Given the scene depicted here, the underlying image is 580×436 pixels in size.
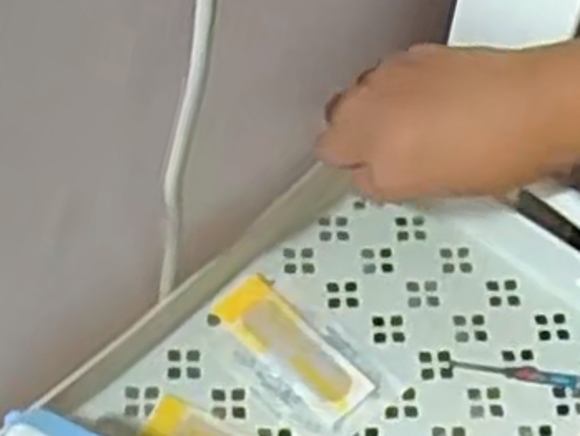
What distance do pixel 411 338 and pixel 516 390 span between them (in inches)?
2.30

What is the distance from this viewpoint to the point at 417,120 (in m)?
0.474

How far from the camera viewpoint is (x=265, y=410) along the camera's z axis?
0.534 m

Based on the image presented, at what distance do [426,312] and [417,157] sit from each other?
0.403 ft

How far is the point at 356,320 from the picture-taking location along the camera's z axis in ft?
1.864

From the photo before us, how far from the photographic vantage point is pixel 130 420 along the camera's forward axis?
20.72 inches

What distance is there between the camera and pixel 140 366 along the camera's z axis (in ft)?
1.791

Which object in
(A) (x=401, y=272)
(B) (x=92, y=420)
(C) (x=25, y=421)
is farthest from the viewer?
(A) (x=401, y=272)

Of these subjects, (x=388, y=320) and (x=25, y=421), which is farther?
(x=388, y=320)

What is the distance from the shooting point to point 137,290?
51.4cm

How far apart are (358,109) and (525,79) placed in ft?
0.277

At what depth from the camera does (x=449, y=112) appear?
0.466 meters

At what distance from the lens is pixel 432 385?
548 millimetres

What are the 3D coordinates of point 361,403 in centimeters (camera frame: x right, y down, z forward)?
(3.5, 9.2, 53.7)

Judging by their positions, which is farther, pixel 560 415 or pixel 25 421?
pixel 560 415

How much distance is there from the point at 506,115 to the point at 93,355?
0.220 m

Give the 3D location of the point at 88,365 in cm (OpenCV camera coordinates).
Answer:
(-9.5, 7.0, 51.4)

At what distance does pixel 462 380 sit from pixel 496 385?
17 mm

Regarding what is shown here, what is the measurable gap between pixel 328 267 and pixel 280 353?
61 mm

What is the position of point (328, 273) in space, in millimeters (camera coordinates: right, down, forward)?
(20, 30, 585)

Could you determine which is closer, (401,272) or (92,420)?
(92,420)

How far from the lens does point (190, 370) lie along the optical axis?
1.790 ft

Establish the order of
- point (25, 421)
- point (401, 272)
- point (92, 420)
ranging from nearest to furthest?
1. point (25, 421)
2. point (92, 420)
3. point (401, 272)
